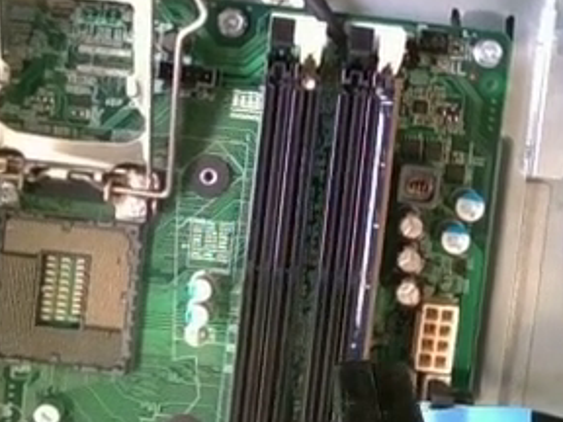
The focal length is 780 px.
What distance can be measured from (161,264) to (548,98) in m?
0.120

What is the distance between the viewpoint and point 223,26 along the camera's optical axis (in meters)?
0.212

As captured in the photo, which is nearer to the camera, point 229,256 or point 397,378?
point 397,378

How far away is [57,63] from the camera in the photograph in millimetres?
216

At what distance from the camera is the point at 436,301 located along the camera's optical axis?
210mm

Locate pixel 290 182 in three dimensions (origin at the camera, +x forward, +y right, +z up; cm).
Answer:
(21.1, 0.3, 0.8)

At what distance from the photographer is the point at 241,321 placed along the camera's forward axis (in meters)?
0.216

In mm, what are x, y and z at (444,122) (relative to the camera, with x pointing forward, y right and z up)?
(214, 46, 25)

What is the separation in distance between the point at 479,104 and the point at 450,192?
2.6 centimetres

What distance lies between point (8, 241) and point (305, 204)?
0.083 m

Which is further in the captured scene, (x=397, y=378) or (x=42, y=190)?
(x=42, y=190)

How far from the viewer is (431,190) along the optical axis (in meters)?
0.209

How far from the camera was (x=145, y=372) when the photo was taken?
8.89 inches

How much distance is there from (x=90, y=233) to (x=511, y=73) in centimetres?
12.8

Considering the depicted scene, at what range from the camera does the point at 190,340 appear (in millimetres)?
224

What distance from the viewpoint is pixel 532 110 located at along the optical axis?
0.722 ft

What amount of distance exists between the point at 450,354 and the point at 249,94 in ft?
0.295

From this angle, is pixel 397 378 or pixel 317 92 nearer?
pixel 397 378

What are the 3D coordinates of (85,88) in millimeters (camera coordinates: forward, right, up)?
(217, -55, 34)

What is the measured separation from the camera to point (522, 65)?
0.719 ft

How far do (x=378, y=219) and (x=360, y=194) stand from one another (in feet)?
0.033
